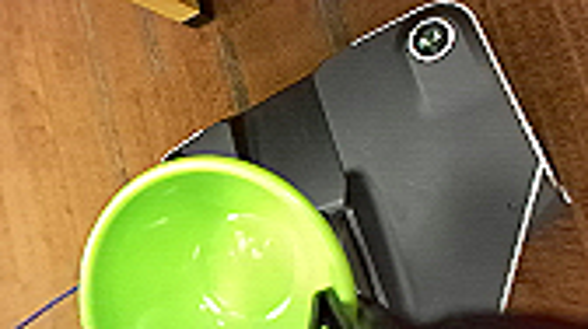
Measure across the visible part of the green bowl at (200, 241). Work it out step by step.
Actual span ≈ 11.5 cm
Opposite edges: (89, 241), (337, 241)
Apparent span = 337 - 89 = 248 px
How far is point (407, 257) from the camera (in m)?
0.453
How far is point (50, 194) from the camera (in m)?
1.388
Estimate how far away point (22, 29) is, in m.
1.463
